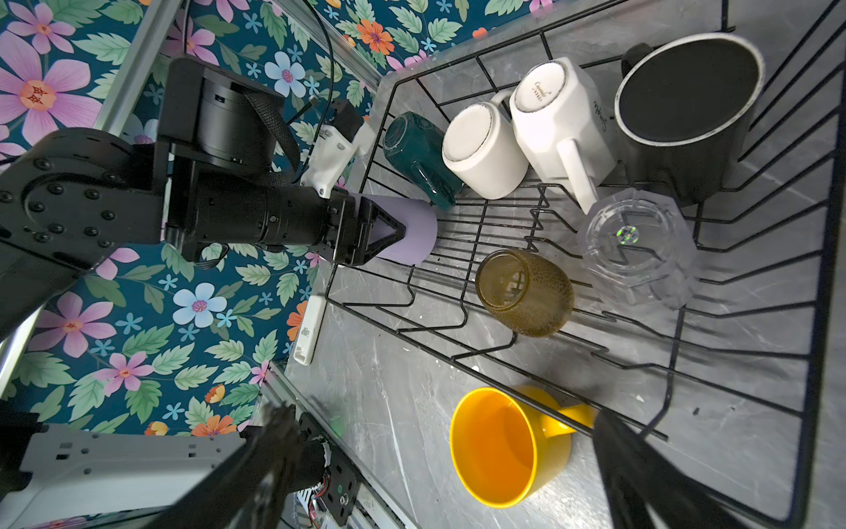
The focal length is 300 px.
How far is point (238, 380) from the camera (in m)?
0.681
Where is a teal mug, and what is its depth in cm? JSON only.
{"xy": [412, 136], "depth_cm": 37.2}
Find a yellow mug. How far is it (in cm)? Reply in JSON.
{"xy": [509, 443], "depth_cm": 31.7}
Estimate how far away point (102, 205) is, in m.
0.179
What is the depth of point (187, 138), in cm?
20.3
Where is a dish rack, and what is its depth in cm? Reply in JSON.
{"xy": [765, 228], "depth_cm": 24.5}
